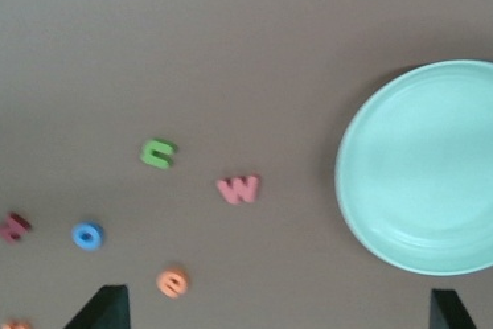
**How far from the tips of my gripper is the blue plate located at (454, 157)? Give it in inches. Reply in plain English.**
The gap between the jaw tips and the blue plate located at (454, 157) is about 12.5 inches.

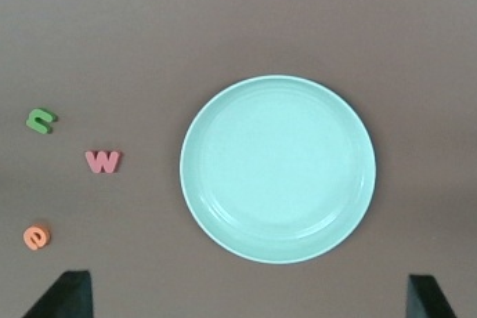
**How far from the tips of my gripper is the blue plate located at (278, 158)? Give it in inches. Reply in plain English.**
The gap between the jaw tips and the blue plate located at (278, 158) is about 15.5 inches.

